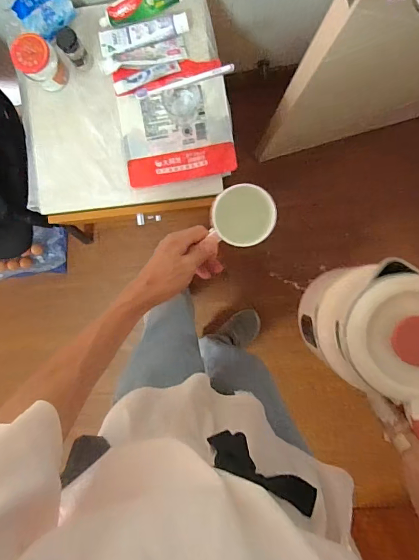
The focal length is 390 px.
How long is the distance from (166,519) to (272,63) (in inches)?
47.91

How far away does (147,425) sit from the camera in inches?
19.57

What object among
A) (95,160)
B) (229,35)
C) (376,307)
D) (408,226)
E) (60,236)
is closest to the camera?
(376,307)

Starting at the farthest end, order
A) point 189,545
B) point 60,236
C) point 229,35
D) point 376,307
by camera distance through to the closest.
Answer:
point 60,236 → point 229,35 → point 376,307 → point 189,545

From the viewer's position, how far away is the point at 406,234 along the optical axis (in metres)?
1.507

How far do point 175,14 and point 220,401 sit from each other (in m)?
0.718

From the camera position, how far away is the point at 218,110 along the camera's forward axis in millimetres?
766

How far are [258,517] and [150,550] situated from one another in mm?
93

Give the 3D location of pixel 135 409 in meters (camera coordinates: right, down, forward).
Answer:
(-0.101, 0.170, 0.525)

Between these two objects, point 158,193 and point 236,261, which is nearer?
point 158,193

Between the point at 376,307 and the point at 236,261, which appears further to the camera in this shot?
the point at 236,261

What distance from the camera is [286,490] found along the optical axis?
1.571 ft

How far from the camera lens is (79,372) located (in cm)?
40.8

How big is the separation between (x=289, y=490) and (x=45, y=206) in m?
0.670

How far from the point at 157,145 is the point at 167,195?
0.346ft

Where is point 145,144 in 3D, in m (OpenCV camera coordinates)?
(-0.136, -0.284, 0.774)

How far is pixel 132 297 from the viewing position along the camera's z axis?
46.2cm

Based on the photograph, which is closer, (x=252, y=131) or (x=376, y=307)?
(x=376, y=307)

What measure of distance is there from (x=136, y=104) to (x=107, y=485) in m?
0.672

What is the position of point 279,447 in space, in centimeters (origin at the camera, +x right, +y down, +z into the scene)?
(9.3, 22.7, 56.6)

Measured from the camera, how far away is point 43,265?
1321 mm

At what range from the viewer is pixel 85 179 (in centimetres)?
77.2

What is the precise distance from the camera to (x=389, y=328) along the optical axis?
0.421 meters
